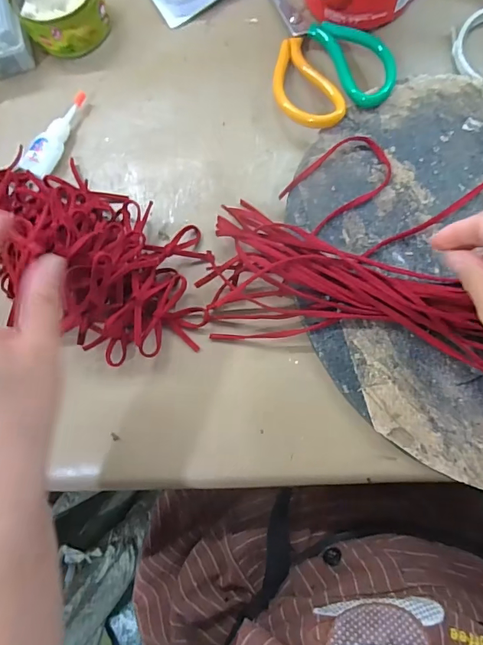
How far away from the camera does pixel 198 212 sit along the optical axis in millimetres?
383

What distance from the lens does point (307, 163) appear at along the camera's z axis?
1.189ft

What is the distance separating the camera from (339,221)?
13.72 inches

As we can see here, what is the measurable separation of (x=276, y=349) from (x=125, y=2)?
0.385 m

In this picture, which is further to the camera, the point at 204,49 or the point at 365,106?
the point at 204,49

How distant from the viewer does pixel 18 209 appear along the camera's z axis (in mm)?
382

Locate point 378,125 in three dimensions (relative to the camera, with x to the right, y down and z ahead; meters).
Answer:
(0.120, -0.170, 0.363)

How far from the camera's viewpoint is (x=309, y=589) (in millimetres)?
315

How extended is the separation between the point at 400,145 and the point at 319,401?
229 mm

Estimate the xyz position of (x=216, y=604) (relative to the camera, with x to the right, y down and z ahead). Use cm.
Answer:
(-2.1, 24.3, 34.9)

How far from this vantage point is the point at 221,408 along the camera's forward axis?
0.338m

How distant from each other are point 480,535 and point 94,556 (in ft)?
1.902

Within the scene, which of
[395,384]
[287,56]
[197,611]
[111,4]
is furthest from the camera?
[111,4]

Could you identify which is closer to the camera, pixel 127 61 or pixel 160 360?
pixel 160 360

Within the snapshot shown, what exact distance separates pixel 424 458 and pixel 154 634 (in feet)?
0.936

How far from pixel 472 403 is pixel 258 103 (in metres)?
0.321

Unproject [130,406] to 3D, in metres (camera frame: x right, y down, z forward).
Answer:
(-0.091, 0.070, 0.346)

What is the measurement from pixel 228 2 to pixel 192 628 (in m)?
0.578

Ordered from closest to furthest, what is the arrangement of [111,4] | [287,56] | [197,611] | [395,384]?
[395,384]
[197,611]
[287,56]
[111,4]

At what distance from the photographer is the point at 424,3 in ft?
1.360

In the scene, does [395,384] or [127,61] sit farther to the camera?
[127,61]

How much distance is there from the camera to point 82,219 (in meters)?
0.352

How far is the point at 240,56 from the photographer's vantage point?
0.408 m
